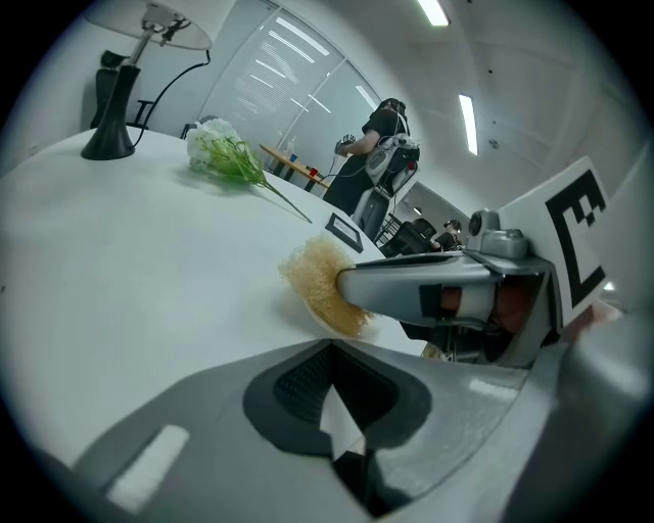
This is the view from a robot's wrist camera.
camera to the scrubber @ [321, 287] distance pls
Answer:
Approx. 12.3 centimetres
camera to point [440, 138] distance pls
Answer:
Approx. 237.0 centimetres
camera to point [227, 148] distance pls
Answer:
Approx. 18.9 centimetres
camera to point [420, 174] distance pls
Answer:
Approx. 317.7 centimetres
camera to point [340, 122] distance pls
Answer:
Approx. 178.0 centimetres
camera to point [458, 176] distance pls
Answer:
Approx. 261.5 centimetres
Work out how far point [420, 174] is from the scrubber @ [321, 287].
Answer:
Approx. 441.7 centimetres
